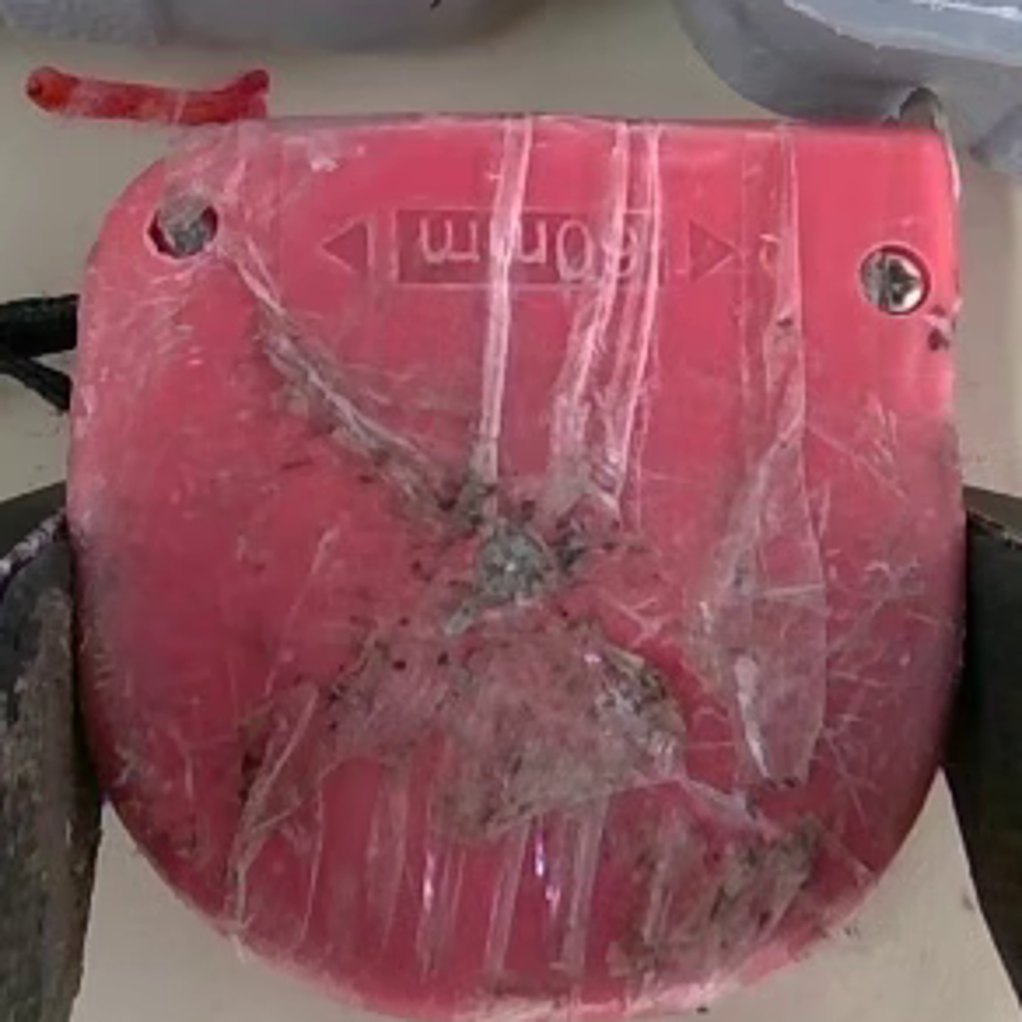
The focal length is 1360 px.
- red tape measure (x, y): (x=519, y=547)
